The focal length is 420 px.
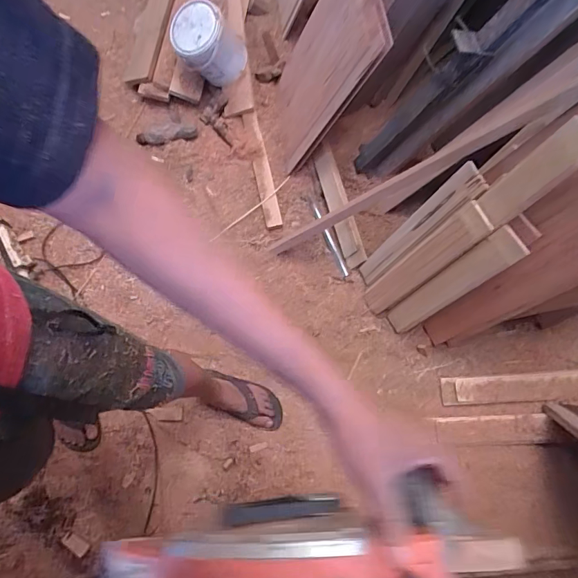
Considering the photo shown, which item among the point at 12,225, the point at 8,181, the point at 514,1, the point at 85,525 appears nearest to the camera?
the point at 8,181

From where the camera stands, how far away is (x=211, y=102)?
1.61 metres

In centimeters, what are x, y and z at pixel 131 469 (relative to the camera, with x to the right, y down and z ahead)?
(-46.7, 53.5, 124.2)

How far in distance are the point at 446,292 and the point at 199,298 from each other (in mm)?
914

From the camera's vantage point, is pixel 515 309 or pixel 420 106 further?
pixel 420 106

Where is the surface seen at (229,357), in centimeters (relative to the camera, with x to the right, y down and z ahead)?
(-18.7, 21.7, 132.1)

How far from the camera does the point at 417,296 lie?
3.791 ft

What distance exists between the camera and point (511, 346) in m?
1.30

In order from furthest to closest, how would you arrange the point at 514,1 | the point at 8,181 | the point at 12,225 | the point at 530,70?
the point at 12,225 → the point at 530,70 → the point at 514,1 → the point at 8,181

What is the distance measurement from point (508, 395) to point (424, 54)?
3.924 feet

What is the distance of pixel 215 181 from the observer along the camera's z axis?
4.970ft

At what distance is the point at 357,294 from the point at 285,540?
106.9 centimetres

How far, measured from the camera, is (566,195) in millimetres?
840

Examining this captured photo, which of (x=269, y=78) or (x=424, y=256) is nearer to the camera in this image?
(x=424, y=256)

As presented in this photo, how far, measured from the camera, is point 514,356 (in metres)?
1.30

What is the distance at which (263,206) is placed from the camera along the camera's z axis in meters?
1.43

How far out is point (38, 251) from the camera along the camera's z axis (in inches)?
55.75

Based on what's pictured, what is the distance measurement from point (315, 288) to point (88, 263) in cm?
75.2

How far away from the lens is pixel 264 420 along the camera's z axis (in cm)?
124.3

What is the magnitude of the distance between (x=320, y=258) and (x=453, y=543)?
3.523 feet

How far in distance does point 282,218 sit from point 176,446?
0.81 m

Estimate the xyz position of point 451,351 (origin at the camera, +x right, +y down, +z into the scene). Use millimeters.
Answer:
(506, 195, 1304)

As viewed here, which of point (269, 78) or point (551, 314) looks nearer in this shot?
point (551, 314)
